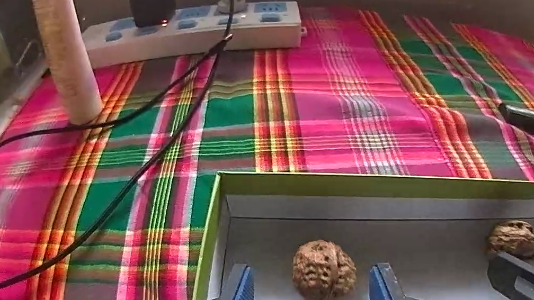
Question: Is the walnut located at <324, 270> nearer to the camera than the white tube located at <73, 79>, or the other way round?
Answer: The walnut, by the look of it.

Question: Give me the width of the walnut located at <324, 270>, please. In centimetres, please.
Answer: Something like 2.6 centimetres.

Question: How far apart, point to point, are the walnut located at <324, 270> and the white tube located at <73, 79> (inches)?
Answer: They're about 8.8 inches apart.

